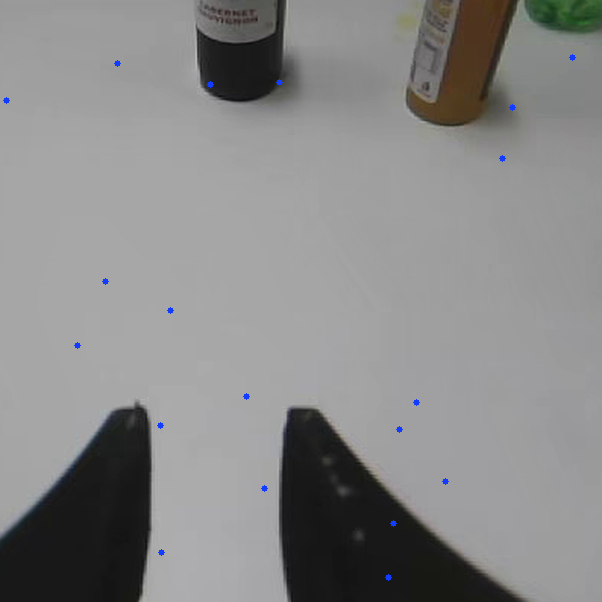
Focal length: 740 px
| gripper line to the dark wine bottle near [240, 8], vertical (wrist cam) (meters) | up: 0.060 |
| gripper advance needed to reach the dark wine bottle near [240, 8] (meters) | 0.387 |
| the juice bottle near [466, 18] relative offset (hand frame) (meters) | right: 0.150 / up: 0.055 / forward: 0.359 |
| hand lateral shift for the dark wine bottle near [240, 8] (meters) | right: 0.019 |
